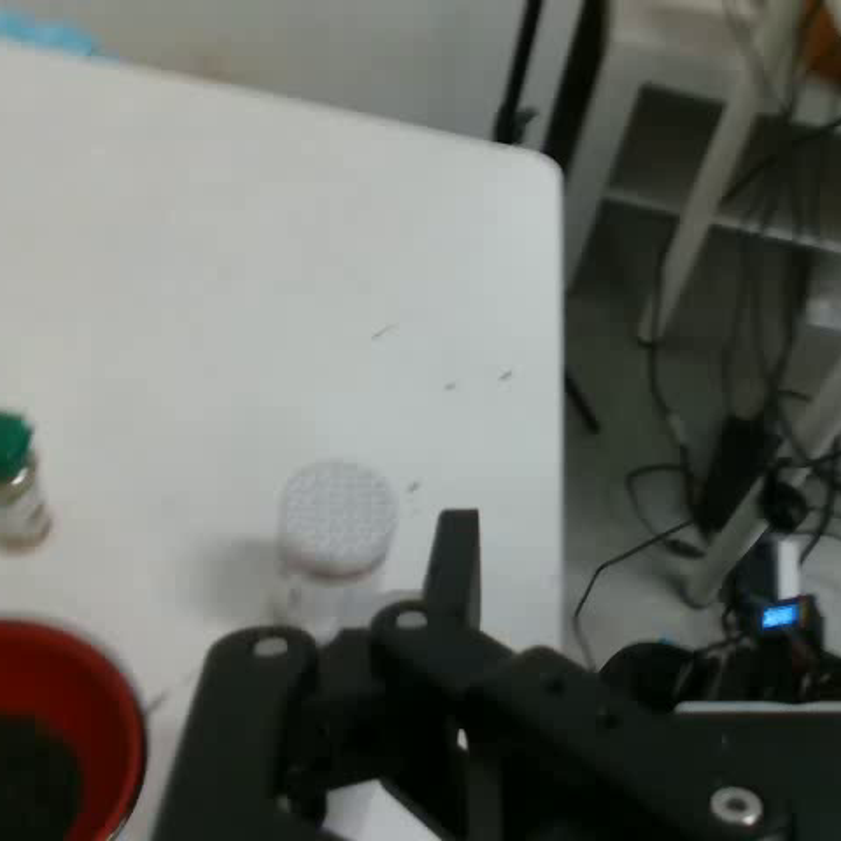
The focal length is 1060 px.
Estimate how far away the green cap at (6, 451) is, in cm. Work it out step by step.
Physical span ≈ 3.8 cm
Opposite edges: (6, 412), (6, 480)
Apparent span = 480 - 412 = 68 px
Distance = focal length × physical span / apparent span = 1060 × 3.8 / 68 = 59.2 cm
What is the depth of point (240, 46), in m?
1.087
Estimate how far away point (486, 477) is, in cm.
76.0
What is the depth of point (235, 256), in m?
0.826
